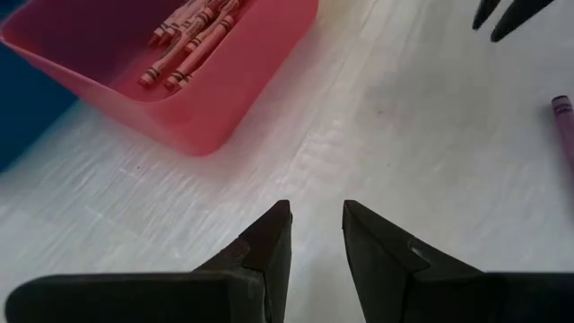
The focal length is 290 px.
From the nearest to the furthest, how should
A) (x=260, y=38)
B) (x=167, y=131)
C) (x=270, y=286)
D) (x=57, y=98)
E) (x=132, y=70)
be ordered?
(x=270, y=286) → (x=167, y=131) → (x=260, y=38) → (x=57, y=98) → (x=132, y=70)

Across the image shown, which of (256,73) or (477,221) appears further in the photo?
(256,73)

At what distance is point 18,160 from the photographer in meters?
0.197

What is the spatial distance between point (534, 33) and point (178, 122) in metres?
0.272

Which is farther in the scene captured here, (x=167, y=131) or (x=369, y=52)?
(x=369, y=52)

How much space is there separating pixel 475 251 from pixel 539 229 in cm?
3.9

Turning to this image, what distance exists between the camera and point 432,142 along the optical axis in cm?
18.5

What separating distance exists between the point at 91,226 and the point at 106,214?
0.010 metres

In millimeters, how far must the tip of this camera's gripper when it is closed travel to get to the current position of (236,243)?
44

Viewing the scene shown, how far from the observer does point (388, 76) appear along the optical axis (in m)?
0.213

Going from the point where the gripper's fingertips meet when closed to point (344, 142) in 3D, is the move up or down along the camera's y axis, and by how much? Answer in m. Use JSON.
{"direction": "up", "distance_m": 0.034}

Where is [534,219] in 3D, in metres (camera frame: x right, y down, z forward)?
(0.136, 0.030, 0.159)

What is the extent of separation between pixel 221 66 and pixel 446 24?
0.195 metres

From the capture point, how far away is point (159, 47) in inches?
9.38

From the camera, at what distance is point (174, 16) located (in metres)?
0.242

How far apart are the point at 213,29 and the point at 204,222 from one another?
15.9 cm

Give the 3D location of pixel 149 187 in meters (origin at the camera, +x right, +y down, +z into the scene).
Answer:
(-0.088, 0.014, 0.182)

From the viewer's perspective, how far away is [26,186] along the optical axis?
18.7 cm

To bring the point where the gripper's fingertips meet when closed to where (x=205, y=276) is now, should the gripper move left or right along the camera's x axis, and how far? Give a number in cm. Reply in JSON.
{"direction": "left", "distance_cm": 2.1}

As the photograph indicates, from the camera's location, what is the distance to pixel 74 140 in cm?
20.2

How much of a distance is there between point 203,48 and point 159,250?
15.3 centimetres

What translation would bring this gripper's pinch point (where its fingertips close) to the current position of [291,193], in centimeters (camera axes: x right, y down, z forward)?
(-0.9, -0.3, 6.6)

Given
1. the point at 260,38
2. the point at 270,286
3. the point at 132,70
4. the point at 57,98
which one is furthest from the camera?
the point at 132,70

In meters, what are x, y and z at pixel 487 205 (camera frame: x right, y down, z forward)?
(0.113, 0.022, 0.165)

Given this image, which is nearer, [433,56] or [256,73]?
[256,73]

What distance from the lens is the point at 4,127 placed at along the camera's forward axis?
181mm

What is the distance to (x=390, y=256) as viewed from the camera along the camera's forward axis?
6.6 cm
